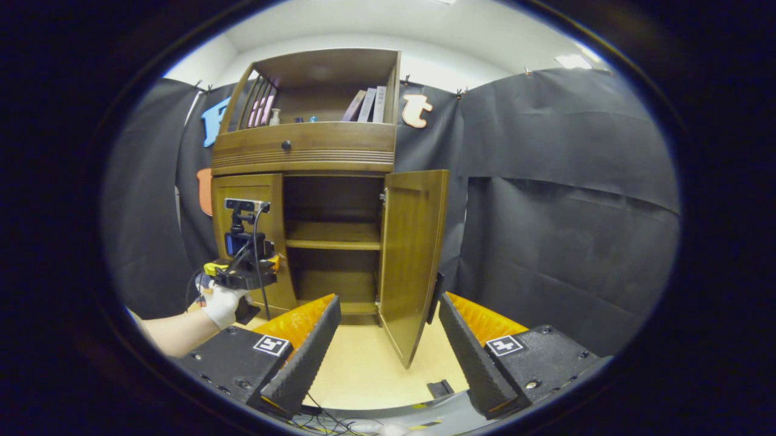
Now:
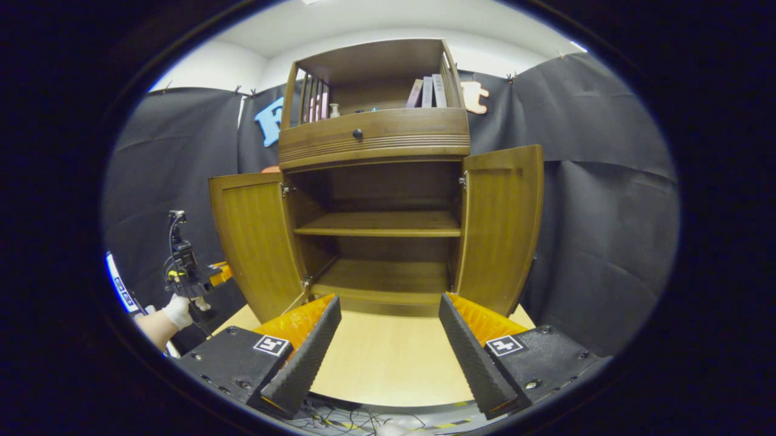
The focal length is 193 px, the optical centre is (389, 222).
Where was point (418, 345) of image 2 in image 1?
[349, 354]
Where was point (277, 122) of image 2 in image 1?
[220, 123]
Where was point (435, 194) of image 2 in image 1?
[365, 206]
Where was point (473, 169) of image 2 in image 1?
[392, 186]
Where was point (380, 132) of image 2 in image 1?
[308, 144]
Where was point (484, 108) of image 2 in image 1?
[424, 122]
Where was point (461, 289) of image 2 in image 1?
[383, 300]
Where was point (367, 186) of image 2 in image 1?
[295, 195]
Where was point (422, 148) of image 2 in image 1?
[346, 163]
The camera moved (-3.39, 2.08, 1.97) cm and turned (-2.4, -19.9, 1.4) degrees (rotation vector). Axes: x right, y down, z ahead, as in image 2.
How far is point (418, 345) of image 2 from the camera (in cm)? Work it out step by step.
In image 1: (349, 354)
Lens distortion: too large to triangulate
Depth: about 48.1 cm
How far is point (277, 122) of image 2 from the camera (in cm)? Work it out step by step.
In image 1: (220, 123)
Lens distortion: too large to triangulate
Depth: about 84.5 cm
